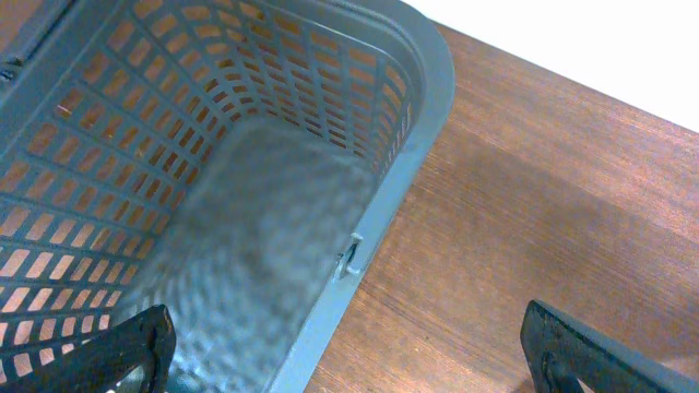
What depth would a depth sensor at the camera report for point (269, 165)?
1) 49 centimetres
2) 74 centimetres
1) 49 centimetres
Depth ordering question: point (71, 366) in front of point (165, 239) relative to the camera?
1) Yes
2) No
1) Yes
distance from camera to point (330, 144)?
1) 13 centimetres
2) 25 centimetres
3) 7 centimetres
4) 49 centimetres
4) 49 centimetres
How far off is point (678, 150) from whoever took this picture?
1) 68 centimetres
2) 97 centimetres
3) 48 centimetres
3) 48 centimetres
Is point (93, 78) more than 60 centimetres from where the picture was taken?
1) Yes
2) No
2) No
